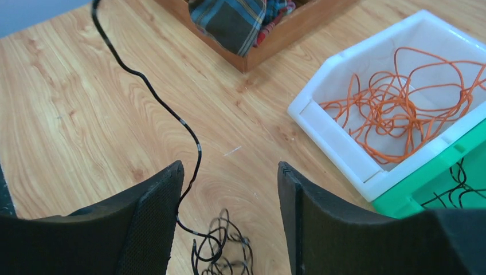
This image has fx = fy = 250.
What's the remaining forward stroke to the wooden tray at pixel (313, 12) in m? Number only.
0.273
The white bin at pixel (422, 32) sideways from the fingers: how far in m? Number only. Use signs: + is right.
0.204
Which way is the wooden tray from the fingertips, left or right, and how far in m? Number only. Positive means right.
0.106
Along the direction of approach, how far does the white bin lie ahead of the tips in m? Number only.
0.177
